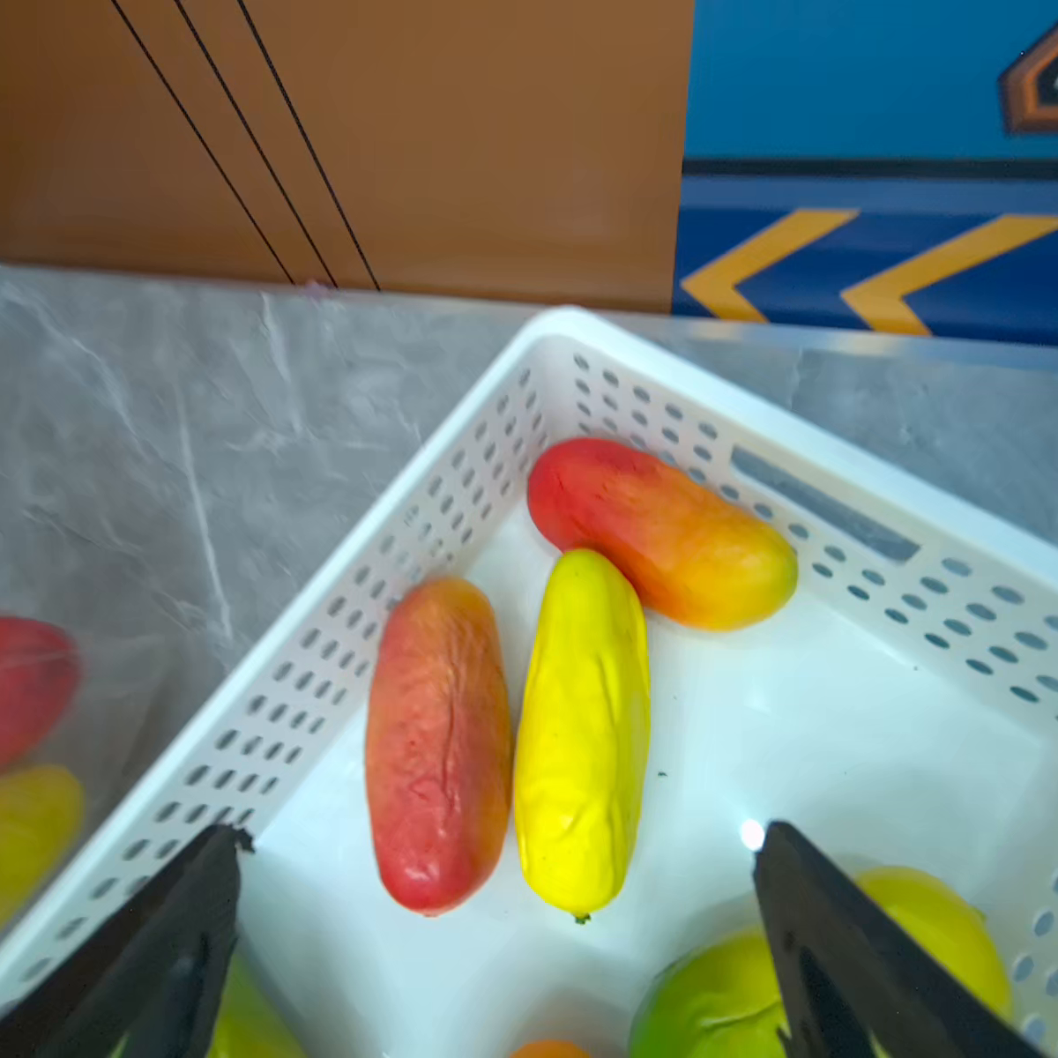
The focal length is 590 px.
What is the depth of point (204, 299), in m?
0.427
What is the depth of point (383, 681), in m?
0.233
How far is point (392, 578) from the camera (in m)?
0.249
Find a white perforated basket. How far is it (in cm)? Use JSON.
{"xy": [984, 718], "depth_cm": 22.8}
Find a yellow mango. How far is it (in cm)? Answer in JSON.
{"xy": [584, 736], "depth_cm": 20.9}
